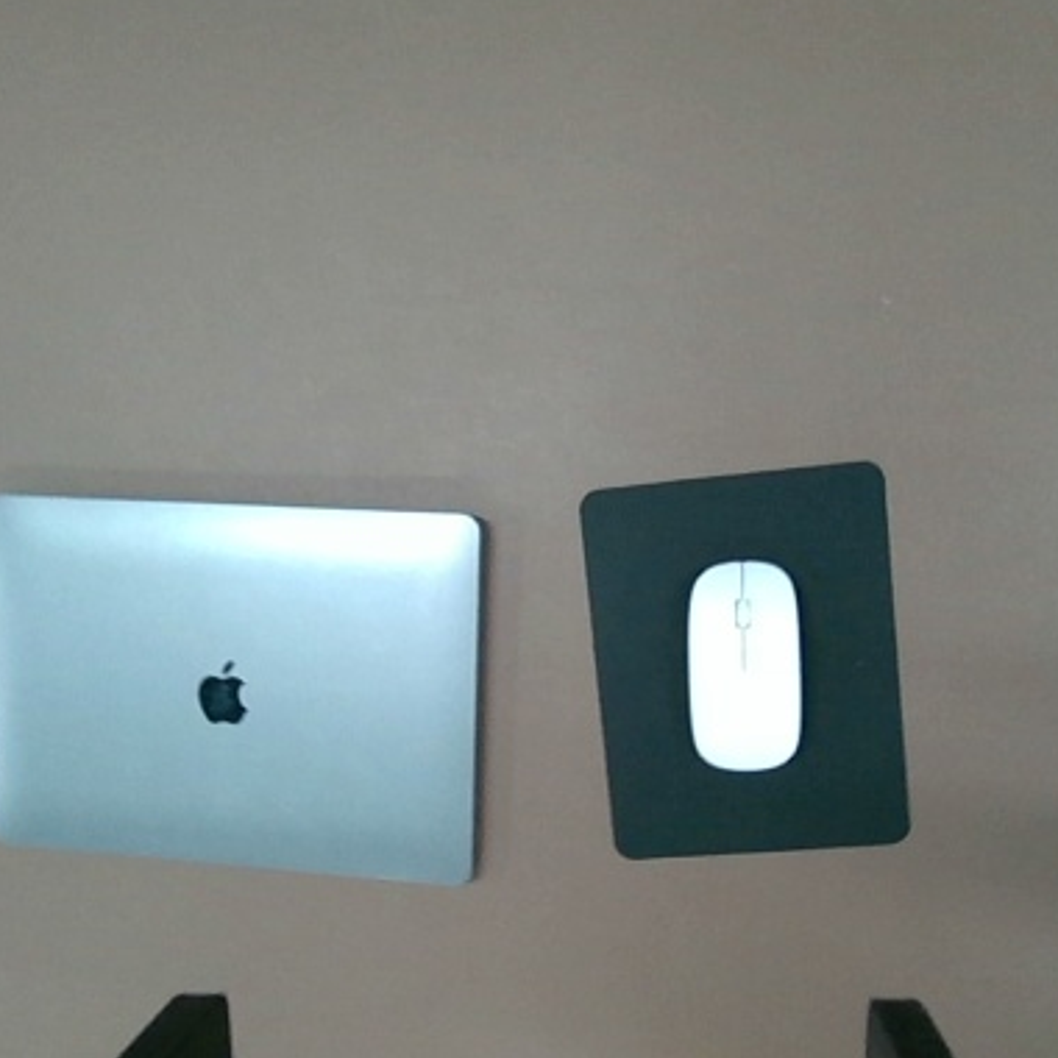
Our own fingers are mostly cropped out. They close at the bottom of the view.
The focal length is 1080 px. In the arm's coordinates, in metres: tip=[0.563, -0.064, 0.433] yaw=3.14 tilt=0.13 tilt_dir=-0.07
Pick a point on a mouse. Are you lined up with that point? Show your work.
Mouse: at (747, 689)
Where the gripper would land: (696, 700)
Gap right in the picture ≈ 0.027 m
Gap up in the picture ≈ 0.006 m
Picture right, in the arm's axes = (cos(yaw), sin(yaw)) = (cos(3.14), sin(3.14)) = (-1.000, 0.002)
Picture up, in the arm's axes = (-sin(yaw), cos(yaw)) = (-0.002, -1.000)
Move = gap right × picture right + gap up × picture up = 0.027 × (-1.000, 0.002) + 0.006 × (-0.002, -1.000) = (-0.027, -0.006) m
Target = tip + move = (0.563, -0.064) + (-0.027, -0.006) = (0.536, -0.070) m
Length of the move = √((-0.027)² + (-0.006)²) = 0.028 m
Lined up (within 0.02 m)? 0.028 ≥ 0.02, so no
